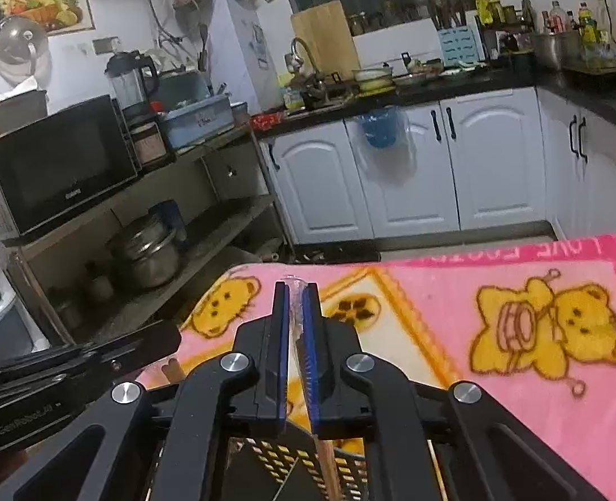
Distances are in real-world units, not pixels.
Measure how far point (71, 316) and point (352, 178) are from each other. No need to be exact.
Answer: About 126 centimetres
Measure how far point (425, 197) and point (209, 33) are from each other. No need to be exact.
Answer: About 143 centimetres
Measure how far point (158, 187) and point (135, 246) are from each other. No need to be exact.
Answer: About 56 centimetres
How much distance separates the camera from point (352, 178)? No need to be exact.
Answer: About 151 centimetres
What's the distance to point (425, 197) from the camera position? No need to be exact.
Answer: About 144 centimetres
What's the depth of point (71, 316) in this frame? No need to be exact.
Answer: About 94 centimetres
